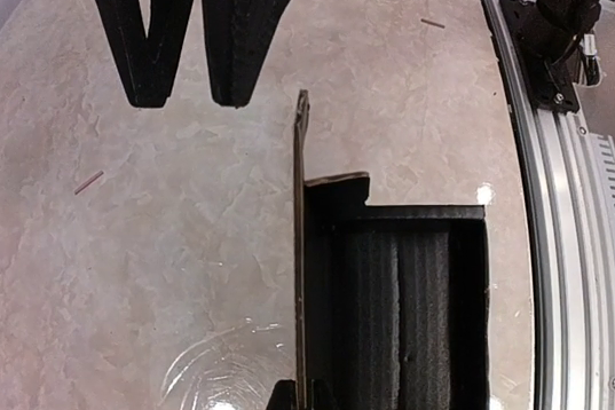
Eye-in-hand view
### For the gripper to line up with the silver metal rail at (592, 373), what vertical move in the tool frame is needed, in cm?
Down: 18.4 cm

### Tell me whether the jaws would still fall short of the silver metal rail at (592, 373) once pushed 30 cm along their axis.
No

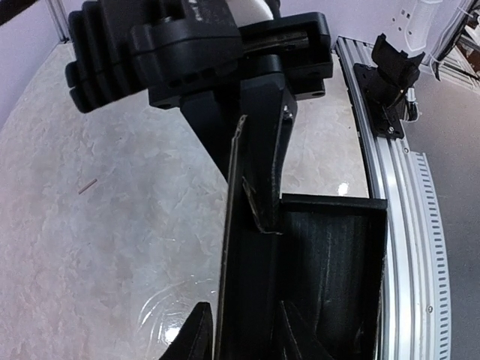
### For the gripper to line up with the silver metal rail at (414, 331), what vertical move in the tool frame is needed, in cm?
Down: 23.3 cm

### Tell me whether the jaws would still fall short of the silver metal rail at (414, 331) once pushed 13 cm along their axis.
No

